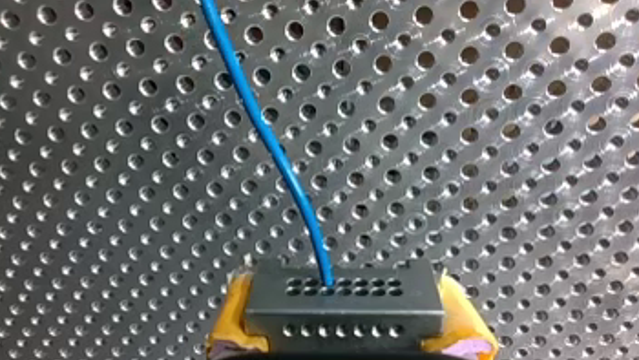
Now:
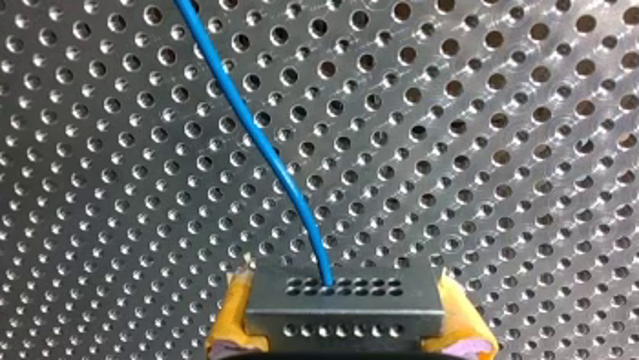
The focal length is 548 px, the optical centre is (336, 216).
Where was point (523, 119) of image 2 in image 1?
[494, 96]
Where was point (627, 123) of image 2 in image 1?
[597, 106]
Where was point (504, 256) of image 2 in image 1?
[468, 238]
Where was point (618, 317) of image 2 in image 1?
[576, 304]
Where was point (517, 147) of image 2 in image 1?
[487, 125]
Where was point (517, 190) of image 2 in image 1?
[484, 171]
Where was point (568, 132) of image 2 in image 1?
[539, 112]
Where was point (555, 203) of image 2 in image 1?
[522, 186]
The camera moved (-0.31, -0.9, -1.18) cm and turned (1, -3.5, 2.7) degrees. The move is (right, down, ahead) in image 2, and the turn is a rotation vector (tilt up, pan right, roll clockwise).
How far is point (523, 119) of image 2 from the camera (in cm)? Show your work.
In image 1: (494, 96)
Lens distortion: small
Corrected for the turn = (494, 96) rotated by (-1, 3.5, -2.7) degrees = (525, 96)
Disparity in y = 96 - 119 = -23 px
Pixels from centre = 96 - 216 = -120 px
Depth = (focal length * move down - pixels from centre * move ahead) / disparity = (548 * (-0.9) - (-120) * (-1.18)) / (-23) = (-493.2 - 141.6) / (-23) = -634.8 / (-23) = 27.6 cm
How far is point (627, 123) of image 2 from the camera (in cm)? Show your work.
In image 1: (597, 106)
Lens distortion: small
Corrected for the turn = (597, 106) rotated by (-1, 3.5, -2.7) degrees = (633, 99)
Disparity in y = 99 - 123 = -24 px
Pixels from centre = 99 - 216 = -117 px
Depth = (focal length * move down - pixels from centre * move ahead) / disparity = (548 * (-0.9) - (-117) * (-1.18)) / (-24) = (-493.2 - 138.06) / (-24) = -631.26 / (-24) = 26.3 cm
